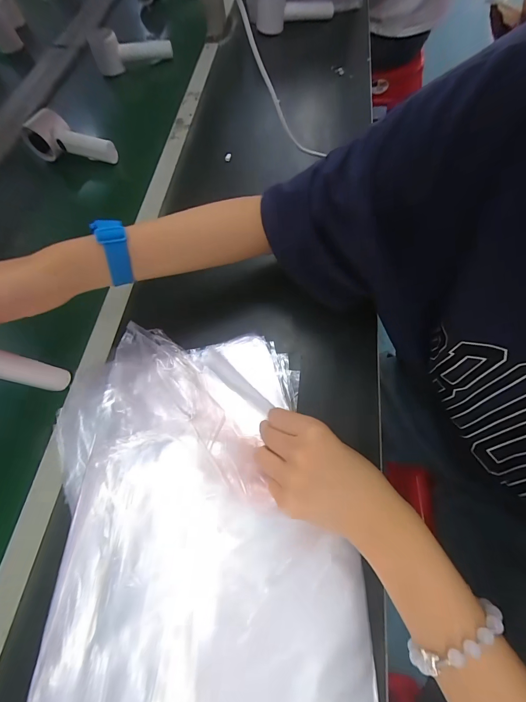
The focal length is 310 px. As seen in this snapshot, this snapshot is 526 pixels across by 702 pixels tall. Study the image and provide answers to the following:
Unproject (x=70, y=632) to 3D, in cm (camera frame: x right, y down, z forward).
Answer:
(-15.3, 22.4, 24.7)

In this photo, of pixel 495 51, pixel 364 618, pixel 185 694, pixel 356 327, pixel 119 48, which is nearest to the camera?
pixel 495 51

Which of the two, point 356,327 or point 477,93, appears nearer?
point 477,93

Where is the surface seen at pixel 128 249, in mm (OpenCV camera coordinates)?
(-124, -94, 282)

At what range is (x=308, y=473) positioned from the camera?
224 millimetres

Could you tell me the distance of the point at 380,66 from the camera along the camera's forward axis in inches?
35.06

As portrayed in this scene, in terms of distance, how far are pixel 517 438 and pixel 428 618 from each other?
0.170 m

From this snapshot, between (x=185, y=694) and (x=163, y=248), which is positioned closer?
(x=185, y=694)

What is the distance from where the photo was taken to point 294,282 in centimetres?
34.2

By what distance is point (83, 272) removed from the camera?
10.68 inches

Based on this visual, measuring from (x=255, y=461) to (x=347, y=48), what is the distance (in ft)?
3.035

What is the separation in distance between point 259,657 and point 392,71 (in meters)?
1.332

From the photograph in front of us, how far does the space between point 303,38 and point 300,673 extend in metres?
0.961

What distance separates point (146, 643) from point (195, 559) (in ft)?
0.202

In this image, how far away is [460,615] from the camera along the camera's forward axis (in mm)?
186

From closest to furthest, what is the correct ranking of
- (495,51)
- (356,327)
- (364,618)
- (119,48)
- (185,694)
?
(495,51)
(185,694)
(364,618)
(356,327)
(119,48)

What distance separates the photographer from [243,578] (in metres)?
0.239

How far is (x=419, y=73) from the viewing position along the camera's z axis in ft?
3.257

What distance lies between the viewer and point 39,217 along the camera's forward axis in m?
0.603

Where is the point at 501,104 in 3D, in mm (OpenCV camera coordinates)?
(120, -124, 154)

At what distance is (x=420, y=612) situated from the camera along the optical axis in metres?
0.193

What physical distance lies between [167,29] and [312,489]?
3.906ft

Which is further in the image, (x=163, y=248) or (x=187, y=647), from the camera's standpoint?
(x=163, y=248)
